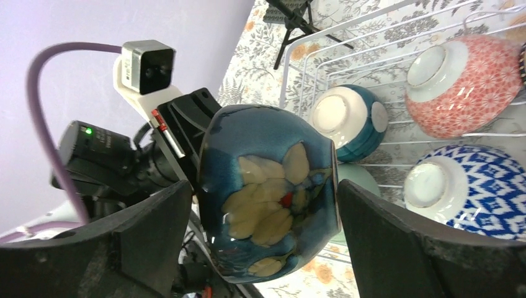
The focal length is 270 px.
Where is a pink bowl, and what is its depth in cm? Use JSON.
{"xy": [464, 82], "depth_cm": 24.9}
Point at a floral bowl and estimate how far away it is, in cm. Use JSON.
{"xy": [267, 176], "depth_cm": 13.3}
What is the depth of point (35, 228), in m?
0.31
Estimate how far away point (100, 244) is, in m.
0.07
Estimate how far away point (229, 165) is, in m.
0.13
